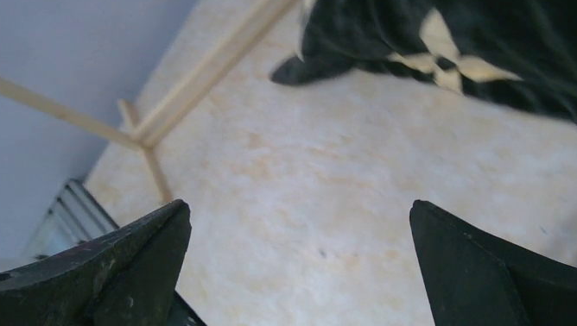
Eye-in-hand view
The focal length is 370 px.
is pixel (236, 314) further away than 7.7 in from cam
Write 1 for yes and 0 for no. 1
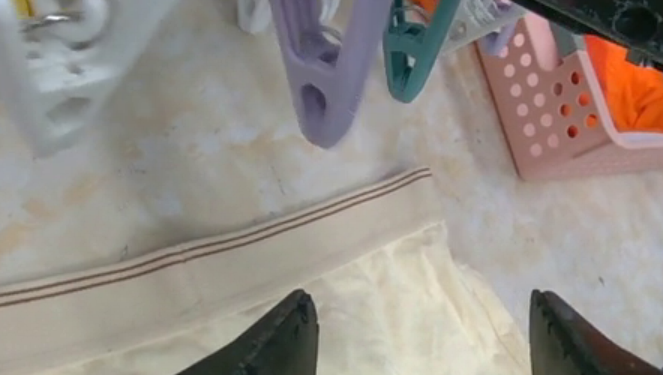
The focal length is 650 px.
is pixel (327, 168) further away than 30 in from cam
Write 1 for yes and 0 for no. 0
